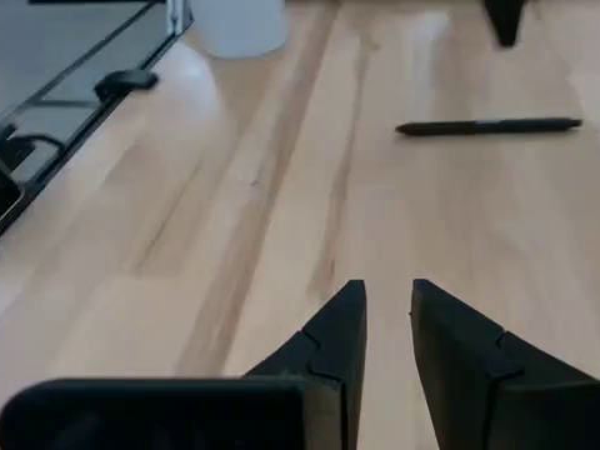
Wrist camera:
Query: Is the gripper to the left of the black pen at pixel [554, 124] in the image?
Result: Yes.
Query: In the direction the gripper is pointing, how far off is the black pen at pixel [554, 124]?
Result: Around 22.7 centimetres.
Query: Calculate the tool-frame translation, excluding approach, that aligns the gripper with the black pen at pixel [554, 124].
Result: Right: 15.1 centimetres, up: 2.1 centimetres.
